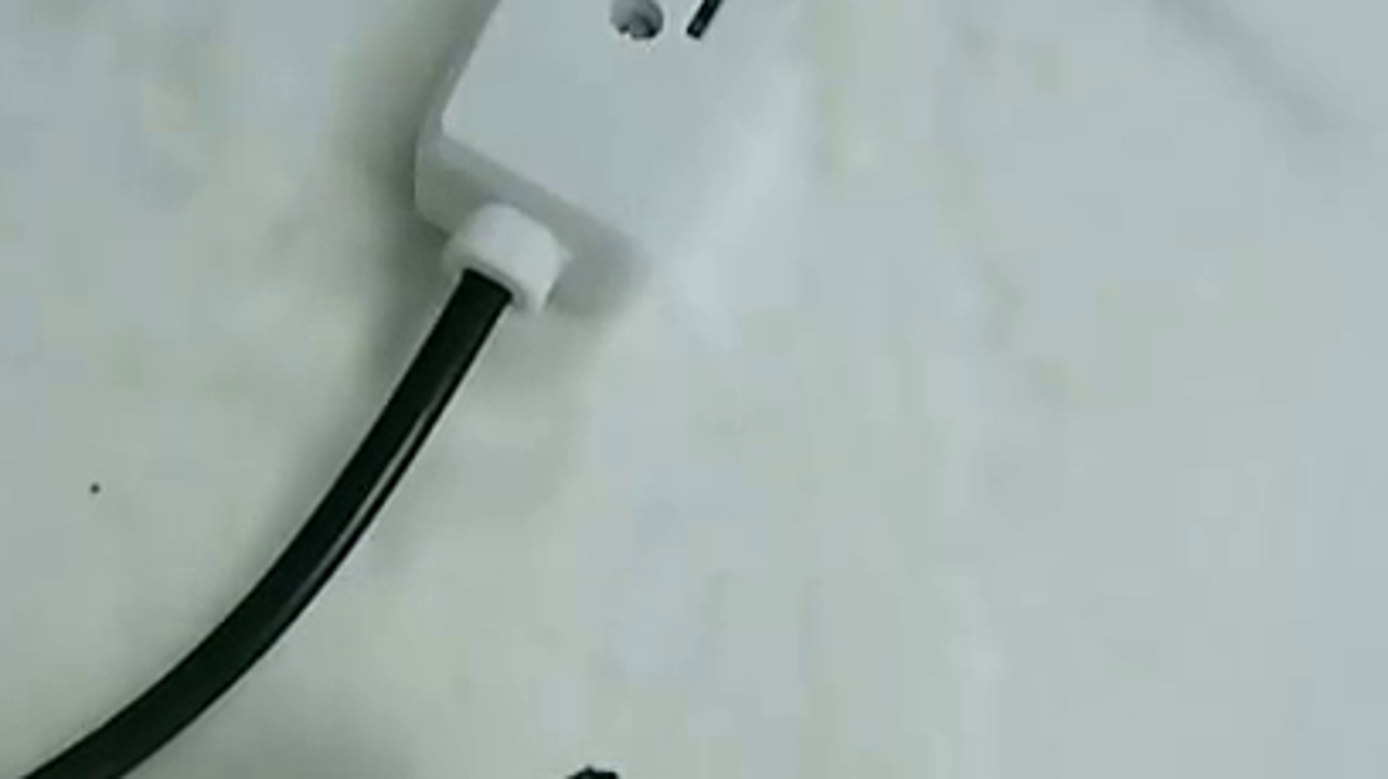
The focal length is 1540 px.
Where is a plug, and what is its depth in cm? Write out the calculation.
Pixel: (586, 130)
Opposite edges: (493, 6), (740, 150)
Span in pixels = √((740 - 493)² + (150 - 6)²) = 286 px
Real span ≈ 2.9 cm
Depth = focal length × real span / span in pixels = 1540 × 2.9 / 286 = 15.6 cm
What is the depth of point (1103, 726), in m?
0.175
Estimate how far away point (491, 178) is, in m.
0.154
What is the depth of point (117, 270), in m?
0.160
